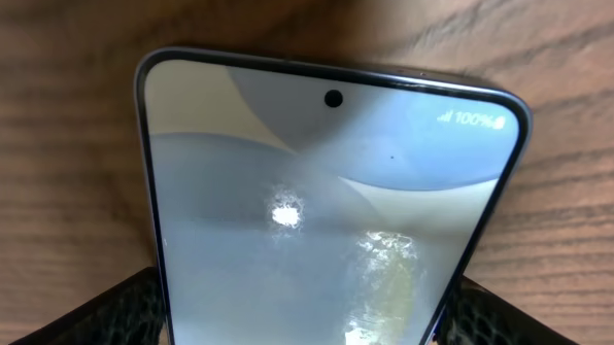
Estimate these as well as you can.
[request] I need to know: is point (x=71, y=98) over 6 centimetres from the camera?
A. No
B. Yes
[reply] B
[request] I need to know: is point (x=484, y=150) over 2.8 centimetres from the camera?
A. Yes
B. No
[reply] A
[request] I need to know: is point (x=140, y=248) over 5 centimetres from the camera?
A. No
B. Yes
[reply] B
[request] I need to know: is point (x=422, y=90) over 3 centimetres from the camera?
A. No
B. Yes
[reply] B
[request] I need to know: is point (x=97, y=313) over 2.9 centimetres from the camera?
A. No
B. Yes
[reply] B
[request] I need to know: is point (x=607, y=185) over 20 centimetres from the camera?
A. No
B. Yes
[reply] A
